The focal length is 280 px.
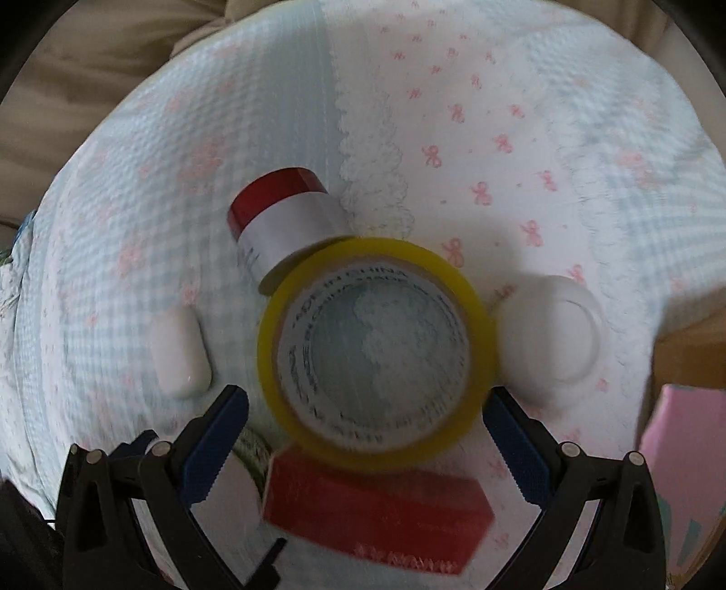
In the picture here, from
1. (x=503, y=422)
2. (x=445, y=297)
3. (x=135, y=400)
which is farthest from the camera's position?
(x=135, y=400)

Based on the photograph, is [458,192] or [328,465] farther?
[458,192]

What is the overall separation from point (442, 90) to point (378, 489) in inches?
9.46

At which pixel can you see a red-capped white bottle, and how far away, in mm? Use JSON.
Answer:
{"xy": [286, 217], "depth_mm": 107}

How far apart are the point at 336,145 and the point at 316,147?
13 millimetres

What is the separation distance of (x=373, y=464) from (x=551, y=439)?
0.07m

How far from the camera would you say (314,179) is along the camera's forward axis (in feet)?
0.39

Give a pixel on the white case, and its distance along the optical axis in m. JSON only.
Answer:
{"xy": [181, 354], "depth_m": 0.147}

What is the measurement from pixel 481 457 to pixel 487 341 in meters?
0.07

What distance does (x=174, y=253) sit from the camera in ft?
0.54

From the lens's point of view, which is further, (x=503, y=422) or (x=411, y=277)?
(x=411, y=277)

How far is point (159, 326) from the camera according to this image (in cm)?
15.1

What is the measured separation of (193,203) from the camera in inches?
6.61

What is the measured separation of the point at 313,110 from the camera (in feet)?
0.53

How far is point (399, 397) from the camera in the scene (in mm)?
134

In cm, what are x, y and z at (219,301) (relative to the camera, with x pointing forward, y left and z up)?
(15.4, 8.7, 0.4)

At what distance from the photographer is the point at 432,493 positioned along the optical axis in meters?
0.10

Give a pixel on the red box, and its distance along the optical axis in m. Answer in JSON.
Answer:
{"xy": [377, 503], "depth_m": 0.095}

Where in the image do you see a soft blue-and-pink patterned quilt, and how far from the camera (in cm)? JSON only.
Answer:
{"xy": [498, 136], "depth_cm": 13.5}

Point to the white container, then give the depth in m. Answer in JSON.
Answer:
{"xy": [551, 336], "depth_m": 0.090}

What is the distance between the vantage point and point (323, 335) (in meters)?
0.14

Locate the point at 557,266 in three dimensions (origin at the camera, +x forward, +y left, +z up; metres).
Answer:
(0.123, -0.106, 0.022)

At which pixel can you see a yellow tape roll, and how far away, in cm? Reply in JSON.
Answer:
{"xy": [377, 349], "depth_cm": 13.8}
